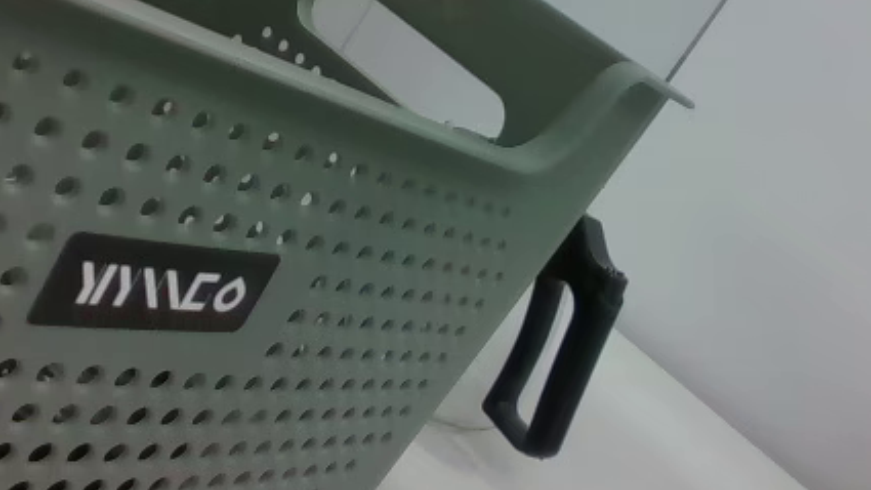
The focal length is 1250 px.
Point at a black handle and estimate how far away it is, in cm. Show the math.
Position in the image: (581, 267)
Edges: (513, 444), (604, 235)
Apparent span = √((604 − 513)² + (444 − 235)²) = 228 px
Real span ≈ 10.2 cm
Distance from the camera = focal length × real span ÷ apparent span = 1250 × 10.2 ÷ 228 = 55.9 cm
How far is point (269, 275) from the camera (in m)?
0.282
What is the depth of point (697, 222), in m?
0.967
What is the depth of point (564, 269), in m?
0.554
